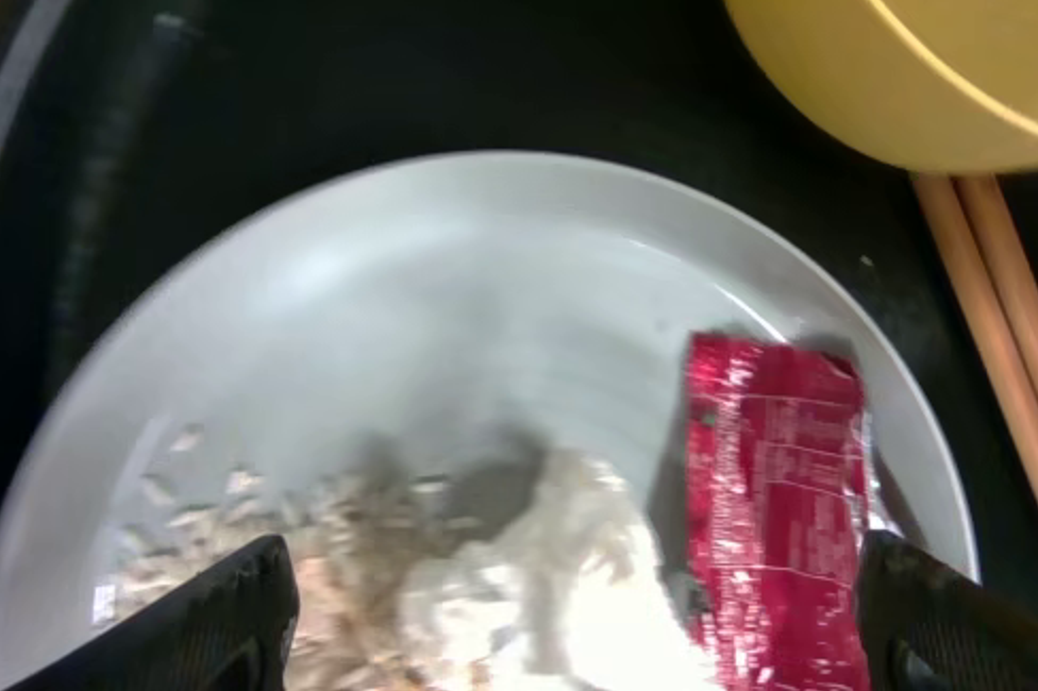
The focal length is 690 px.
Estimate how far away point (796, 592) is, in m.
0.145
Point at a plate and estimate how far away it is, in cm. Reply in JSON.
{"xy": [430, 326], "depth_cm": 14.6}
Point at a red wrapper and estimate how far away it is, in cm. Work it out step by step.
Position in the image: (775, 392)
Opposite edges: (690, 522), (867, 519)
Span in the image = √((867 − 690)² + (522 − 519)²) = 177 px
Real span ≈ 3.7 cm
Depth = focal length × real span / span in the image = 690 × 3.7 / 177 = 14.4 cm
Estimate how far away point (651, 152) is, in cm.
15.3
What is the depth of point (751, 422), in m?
0.148
